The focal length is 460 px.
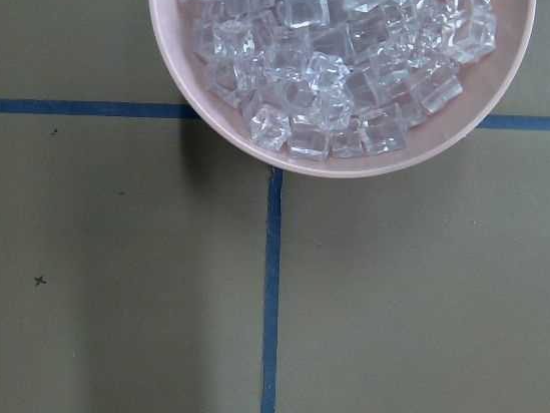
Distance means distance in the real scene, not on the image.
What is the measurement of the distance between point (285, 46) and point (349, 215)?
130 mm

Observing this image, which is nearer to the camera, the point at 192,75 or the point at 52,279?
the point at 192,75

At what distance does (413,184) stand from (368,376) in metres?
0.143

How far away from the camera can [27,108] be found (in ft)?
1.086

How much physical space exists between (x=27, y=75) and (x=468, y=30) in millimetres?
298

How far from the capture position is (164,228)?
0.336 m

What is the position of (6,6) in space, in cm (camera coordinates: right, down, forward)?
(-19.5, -14.5, 32.8)

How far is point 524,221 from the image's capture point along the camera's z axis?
342 mm

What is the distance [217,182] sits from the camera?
13.21 inches

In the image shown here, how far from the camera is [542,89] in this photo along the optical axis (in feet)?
1.115

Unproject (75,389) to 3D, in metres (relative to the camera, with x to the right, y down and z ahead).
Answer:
(-0.145, 0.133, 0.337)

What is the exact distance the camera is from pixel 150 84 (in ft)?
1.090

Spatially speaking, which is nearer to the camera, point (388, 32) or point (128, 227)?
point (388, 32)

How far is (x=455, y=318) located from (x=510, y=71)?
0.182m

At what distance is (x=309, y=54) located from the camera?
0.271 m

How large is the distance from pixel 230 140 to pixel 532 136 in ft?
0.765

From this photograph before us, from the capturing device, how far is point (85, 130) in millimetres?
332

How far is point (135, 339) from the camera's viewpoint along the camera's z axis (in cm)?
33.7

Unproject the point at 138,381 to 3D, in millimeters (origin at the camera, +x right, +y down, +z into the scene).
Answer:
(-99, 127, 338)

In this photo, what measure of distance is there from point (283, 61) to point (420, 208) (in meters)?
0.149
